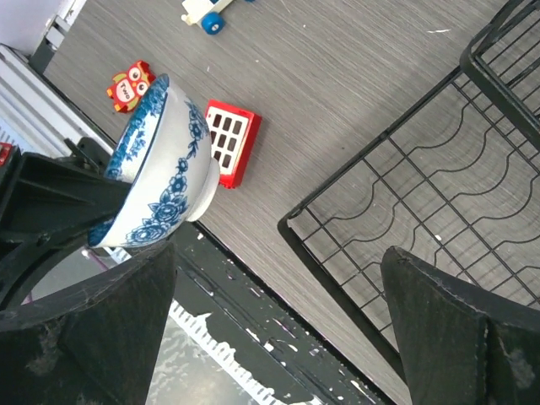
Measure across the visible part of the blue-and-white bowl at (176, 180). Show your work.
Physical size ≈ 9.1 cm
Edges: (129, 246), (195, 106)
Size in the image = √((195 − 129)² + (246 − 106)²) = 155 px
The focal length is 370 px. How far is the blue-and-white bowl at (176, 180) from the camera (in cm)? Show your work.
Distance = focal length × physical size ÷ size in the image = 370 × 9.1 ÷ 155 = 21.7 cm
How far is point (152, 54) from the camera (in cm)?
50.9
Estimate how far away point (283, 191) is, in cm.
47.7
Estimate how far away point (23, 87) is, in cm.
56.0
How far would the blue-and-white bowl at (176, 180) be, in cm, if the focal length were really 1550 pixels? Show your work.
Distance = focal length × physical size ÷ size in the image = 1550 × 9.1 ÷ 155 = 91.0 cm
